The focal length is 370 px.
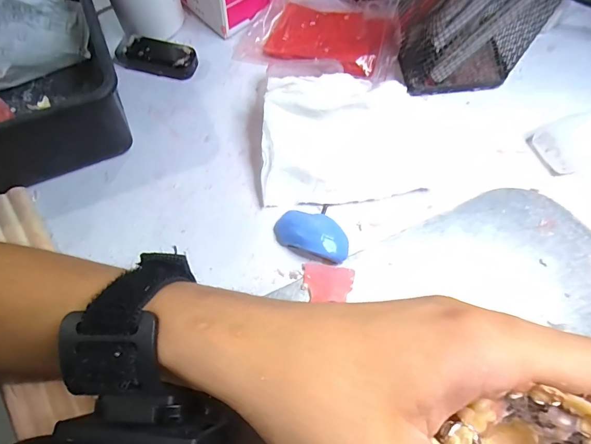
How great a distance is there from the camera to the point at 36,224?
223mm

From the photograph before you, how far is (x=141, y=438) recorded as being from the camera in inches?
5.66

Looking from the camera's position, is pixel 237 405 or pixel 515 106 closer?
pixel 237 405

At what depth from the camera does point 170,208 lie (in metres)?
0.23

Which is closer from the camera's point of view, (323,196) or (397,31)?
(323,196)

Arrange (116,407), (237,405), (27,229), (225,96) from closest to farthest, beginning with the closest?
(237,405) < (116,407) < (27,229) < (225,96)

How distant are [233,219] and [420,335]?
0.474 ft

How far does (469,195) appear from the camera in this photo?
0.817 ft

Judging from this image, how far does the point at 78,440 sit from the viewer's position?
150 mm

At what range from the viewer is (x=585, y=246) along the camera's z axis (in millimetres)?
239

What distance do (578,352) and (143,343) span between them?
13.9cm

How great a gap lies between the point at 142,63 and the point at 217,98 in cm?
6.5

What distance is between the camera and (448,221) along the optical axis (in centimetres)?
24.2

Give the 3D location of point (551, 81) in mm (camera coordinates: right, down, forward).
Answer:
(189, -105, 295)

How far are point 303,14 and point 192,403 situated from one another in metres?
0.29

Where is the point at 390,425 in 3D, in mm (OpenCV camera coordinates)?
(27, 60, 112)

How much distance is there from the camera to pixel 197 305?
132mm

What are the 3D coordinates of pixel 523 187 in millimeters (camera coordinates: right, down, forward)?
(146, -22, 254)

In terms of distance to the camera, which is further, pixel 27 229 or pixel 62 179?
pixel 62 179

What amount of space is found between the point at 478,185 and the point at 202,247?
181 mm

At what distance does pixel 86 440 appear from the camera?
0.489 feet

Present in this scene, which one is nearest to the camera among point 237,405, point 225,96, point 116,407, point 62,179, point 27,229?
point 237,405

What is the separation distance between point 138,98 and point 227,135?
0.08 meters
